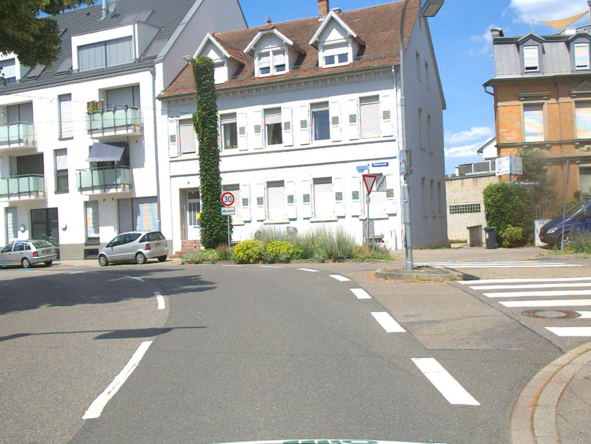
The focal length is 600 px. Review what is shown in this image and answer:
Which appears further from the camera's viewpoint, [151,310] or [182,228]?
[182,228]

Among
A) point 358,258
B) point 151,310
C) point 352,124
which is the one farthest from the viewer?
point 352,124

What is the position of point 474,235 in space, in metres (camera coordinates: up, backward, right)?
(-1.03, -47.07, 14.11)

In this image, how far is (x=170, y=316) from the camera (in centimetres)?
954

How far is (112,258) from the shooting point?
98.4ft

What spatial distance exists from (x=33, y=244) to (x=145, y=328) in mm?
27162

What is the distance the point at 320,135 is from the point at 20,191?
1840 centimetres

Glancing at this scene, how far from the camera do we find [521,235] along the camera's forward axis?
26.2m

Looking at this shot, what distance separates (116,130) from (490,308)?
27975 millimetres

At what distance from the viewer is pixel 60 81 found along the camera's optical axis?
3669 centimetres

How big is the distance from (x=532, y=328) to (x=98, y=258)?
1229 inches

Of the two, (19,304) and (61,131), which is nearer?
(19,304)

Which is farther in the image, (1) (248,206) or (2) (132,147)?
(2) (132,147)

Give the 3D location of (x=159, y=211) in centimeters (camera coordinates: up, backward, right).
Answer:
(55, -3318, -757)

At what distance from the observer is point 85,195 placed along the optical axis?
3407 cm

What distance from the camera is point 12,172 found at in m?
37.7

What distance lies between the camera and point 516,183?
26736 mm

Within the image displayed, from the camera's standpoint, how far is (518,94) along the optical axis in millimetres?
30390

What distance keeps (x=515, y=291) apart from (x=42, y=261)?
28.3m

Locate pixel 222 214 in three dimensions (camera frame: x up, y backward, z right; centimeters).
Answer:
(30, -2511, -306)

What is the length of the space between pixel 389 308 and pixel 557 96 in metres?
25.2

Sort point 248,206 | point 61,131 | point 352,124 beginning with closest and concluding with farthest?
point 352,124 < point 248,206 < point 61,131

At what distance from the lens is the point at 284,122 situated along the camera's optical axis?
30.4 meters
